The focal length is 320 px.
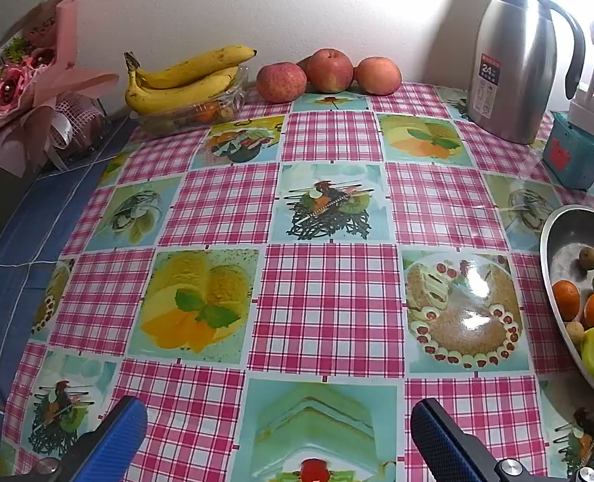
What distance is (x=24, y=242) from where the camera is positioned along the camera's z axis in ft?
1.27

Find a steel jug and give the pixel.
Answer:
(511, 54)

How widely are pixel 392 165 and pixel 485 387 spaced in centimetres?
25.8

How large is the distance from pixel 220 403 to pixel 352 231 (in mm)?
195

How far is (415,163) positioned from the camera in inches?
14.12

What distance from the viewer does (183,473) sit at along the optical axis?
172mm

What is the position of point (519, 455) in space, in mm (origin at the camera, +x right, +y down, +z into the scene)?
(172, 145, 152)

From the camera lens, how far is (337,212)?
1.054 ft

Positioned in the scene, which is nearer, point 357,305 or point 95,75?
point 357,305

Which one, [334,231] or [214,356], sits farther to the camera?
[334,231]

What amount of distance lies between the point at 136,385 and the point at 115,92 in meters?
0.59

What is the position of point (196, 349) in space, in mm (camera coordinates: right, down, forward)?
(-85, 89, 245)

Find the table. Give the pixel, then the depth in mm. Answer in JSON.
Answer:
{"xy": [327, 303], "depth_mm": 259}

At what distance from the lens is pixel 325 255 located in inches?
11.40

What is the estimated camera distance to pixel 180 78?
0.45 metres

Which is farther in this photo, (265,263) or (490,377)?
(265,263)

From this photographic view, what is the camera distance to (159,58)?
0.49 m

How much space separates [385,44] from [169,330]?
0.54 meters

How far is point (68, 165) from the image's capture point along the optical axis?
51.0cm
